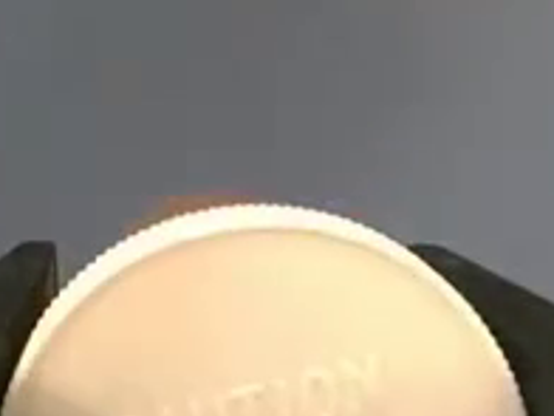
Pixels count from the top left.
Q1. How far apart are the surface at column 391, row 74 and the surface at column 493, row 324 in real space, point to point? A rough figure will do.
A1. About 0.13m apart.

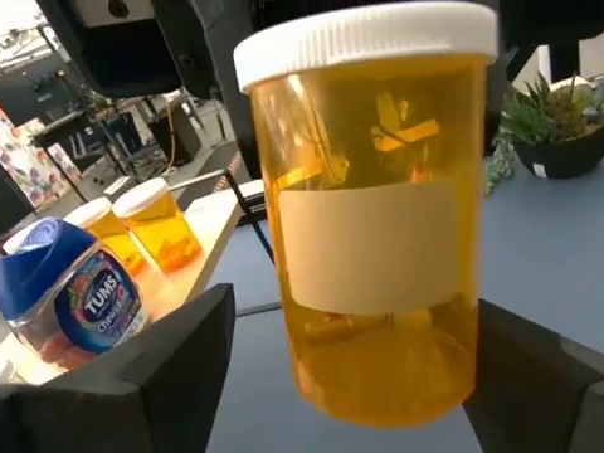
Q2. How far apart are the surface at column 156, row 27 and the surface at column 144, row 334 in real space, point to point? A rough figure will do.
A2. About 0.12m apart.

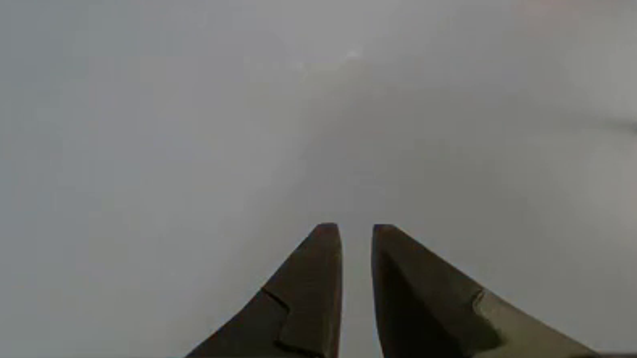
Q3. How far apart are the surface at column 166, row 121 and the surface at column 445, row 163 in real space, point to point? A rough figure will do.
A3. About 0.14m apart.

